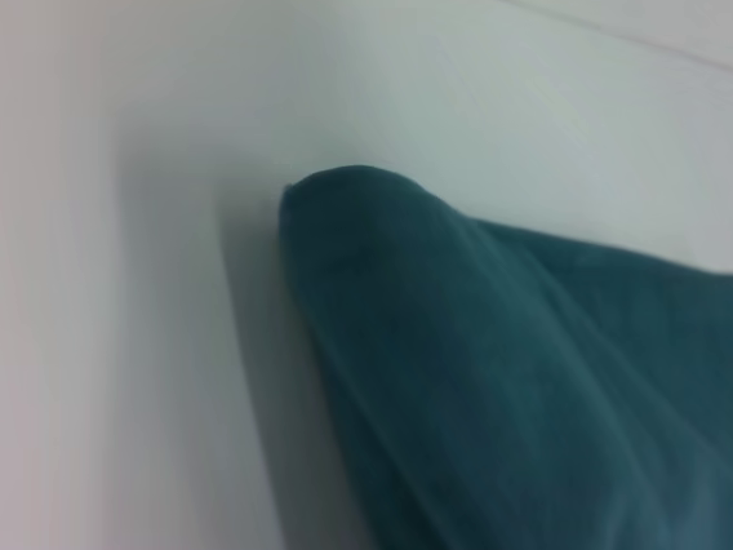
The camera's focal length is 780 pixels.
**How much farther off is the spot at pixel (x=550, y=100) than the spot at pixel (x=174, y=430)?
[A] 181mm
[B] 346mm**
[A]

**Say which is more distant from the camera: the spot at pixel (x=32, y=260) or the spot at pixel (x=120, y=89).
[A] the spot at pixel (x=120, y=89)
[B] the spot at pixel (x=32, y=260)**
[A]

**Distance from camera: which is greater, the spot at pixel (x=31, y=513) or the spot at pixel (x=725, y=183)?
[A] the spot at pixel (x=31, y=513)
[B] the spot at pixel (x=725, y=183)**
[B]

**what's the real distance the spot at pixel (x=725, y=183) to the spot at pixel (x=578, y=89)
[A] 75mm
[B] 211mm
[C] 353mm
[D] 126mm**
[D]

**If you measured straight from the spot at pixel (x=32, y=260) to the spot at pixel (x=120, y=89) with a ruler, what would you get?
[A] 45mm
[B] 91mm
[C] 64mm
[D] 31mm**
[C]

